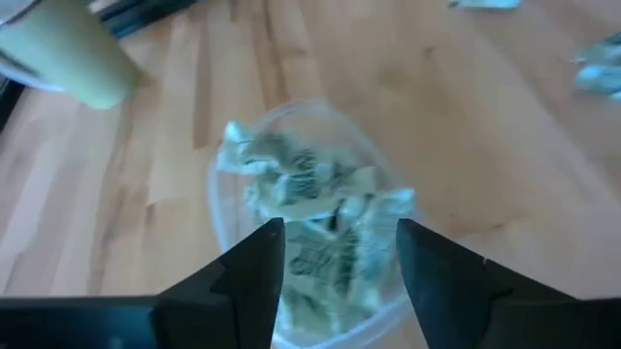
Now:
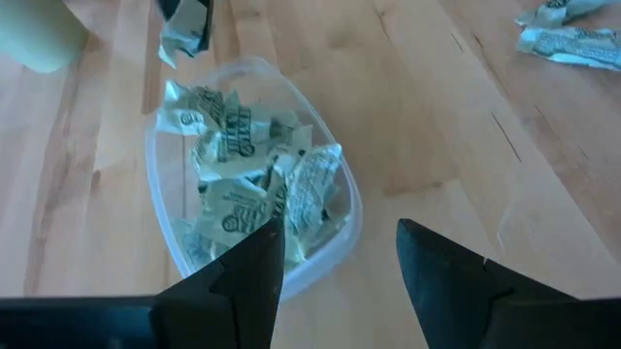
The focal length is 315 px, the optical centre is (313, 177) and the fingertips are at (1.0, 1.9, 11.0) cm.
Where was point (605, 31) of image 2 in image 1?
out of view
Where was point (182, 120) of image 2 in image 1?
[242, 160]
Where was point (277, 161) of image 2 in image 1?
[345, 204]
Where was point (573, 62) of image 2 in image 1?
out of view
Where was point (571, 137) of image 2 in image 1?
out of view
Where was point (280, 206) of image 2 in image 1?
[349, 250]
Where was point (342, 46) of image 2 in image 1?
[390, 83]
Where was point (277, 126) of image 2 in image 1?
[338, 167]
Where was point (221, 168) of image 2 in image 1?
[288, 210]
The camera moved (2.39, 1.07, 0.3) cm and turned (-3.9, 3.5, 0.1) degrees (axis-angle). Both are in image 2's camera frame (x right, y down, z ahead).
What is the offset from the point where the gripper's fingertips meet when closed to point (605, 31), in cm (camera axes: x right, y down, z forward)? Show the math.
Same point in image 1: out of view, so can't triangulate
Depth by eye: about 17.7 cm
Right of the camera: about 16.6 cm
Down from the camera: about -8.3 cm
Offset = (right, down, depth) - fingertips = (16.6, -8.3, 17.7) - (1.0, 1.9, 11.0) = (15.6, -10.2, 6.7) cm
Would the fingertips close on that exact spot? no
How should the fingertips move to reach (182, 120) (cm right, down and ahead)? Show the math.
Same point in image 1: (242, 160)
Lens distortion: small
With the camera's turn undone = (242, 160) rotated by (3.9, -3.5, -0.1) degrees = (221, 138)
Parallax in x = 221 - 182 = 39 px
Pixels from centre = 221 - 313 = -92 px
Depth = (focal length * move right - pixels from centre * move ahead) / parallax = (315 * 2.39 - (-92) * 0.3) / 39 = (752.85 - (-27.6)) / 39 = 780.45 / 39 = 20.0 cm
Right of the camera = (x - centre x) * depth / focal length = (182 - 313) * 20.0 / 315 = -8.3 cm
Down from the camera = (y - centre y) * depth / focal length = (120 - 177) * 20.0 / 315 = -3.6 cm
Offset = (right, down, depth) - fingertips = (-8.3, -3.6, 20.0) - (1.0, 1.9, 11.0) = (-9.3, -5.5, 9.0) cm
Would the fingertips close on that exact spot? no
